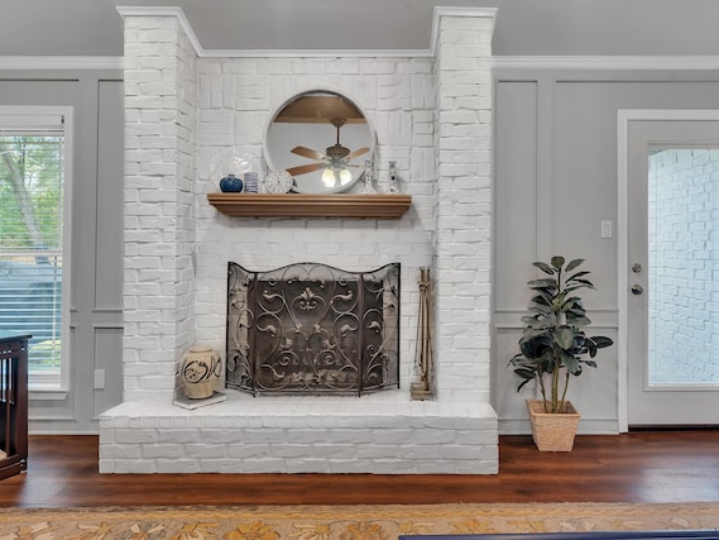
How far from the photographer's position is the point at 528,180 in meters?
3.15

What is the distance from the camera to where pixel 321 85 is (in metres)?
3.08

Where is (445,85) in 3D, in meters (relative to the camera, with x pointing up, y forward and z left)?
(0.98, 2.71, -0.46)

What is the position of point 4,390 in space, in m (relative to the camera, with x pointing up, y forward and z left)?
(-0.59, 2.55, 1.75)

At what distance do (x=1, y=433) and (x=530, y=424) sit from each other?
288cm

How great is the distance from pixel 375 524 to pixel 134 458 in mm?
1290

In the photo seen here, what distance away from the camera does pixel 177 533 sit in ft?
6.60

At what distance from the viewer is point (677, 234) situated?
10.3ft

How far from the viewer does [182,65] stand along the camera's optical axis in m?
2.81

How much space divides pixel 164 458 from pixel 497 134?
2.61 m

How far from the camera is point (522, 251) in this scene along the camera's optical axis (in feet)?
10.3

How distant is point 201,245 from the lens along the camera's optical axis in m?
3.06

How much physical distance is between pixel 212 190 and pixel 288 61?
902 millimetres

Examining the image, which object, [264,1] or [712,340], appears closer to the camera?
[264,1]

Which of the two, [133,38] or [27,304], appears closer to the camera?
[133,38]

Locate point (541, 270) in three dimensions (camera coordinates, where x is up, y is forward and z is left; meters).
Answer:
(0.00, 3.10, -1.11)

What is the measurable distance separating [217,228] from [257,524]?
168cm

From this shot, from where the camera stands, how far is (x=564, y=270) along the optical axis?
3.15 metres

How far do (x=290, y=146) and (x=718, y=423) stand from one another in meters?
3.15

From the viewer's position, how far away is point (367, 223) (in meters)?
3.06

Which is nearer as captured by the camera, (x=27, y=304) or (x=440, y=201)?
(x=440, y=201)
